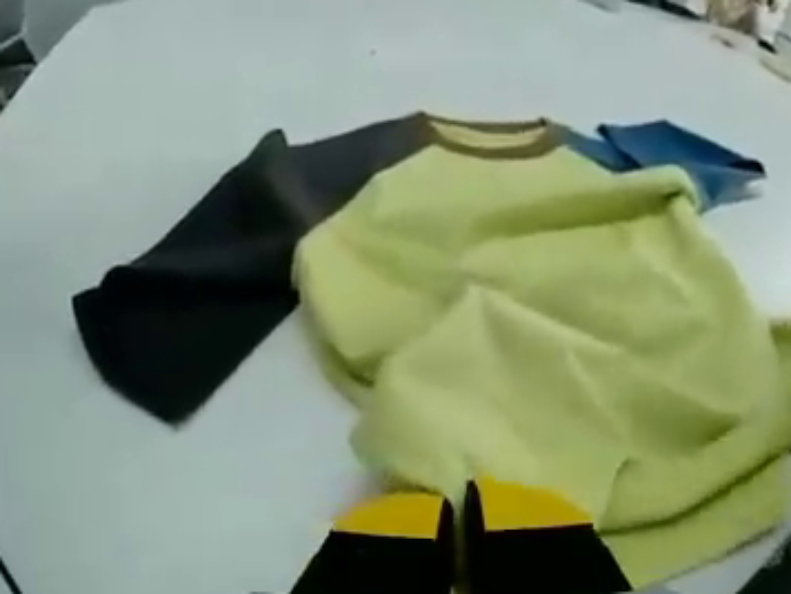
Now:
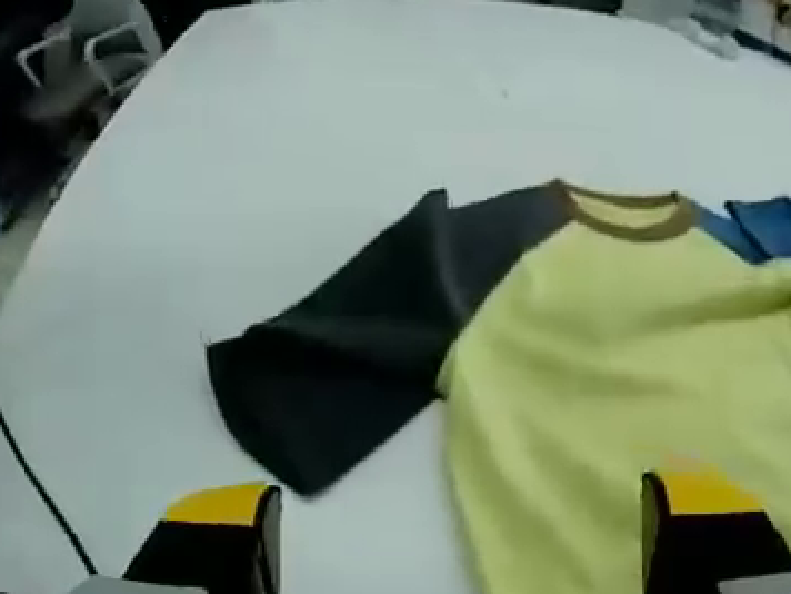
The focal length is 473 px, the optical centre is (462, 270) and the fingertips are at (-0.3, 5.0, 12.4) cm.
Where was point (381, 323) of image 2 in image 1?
[234, 251]
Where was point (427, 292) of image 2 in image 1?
[276, 218]
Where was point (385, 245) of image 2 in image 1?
[230, 184]
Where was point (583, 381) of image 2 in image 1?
[440, 282]
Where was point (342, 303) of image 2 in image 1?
[195, 239]
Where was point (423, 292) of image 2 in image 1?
[272, 219]
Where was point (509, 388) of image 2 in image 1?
[362, 293]
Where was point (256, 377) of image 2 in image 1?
[119, 318]
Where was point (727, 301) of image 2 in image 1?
[592, 205]
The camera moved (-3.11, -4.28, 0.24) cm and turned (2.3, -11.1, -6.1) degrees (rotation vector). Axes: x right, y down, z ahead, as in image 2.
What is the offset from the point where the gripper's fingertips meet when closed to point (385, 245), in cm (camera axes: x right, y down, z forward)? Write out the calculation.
Same point in image 1: (230, 184)
Lens distortion: too large to triangulate
Estimated depth ~ 30.3 cm
Right of the camera = (x - centre x) * depth / focal length = (385 - 462) * 30.3 / 473 = -4.9 cm
Down from the camera = (y - centre y) * depth / focal length = (245 - 270) * 30.3 / 473 = -1.6 cm
From the fingertips = (right, down, depth) - fingertips = (-4.9, -1.6, 30.3) - (-0.3, 5.0, 12.4) = (-4.6, -6.6, 17.9) cm
Between the fingers? no
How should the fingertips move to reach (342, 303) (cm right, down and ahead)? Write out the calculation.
Same point in image 1: (195, 239)
Lens distortion: too large to triangulate
Estimated depth ~ 26.7 cm
Right of the camera = (x - centre x) * depth / focal length = (342 - 462) * 26.7 / 473 = -6.8 cm
Down from the camera = (y - centre y) * depth / focal length = (303 - 270) * 26.7 / 473 = 1.9 cm
From the fingertips = (right, down, depth) - fingertips = (-6.8, 1.9, 26.7) - (-0.3, 5.0, 12.4) = (-6.5, -3.1, 14.3) cm
Between the fingers? no
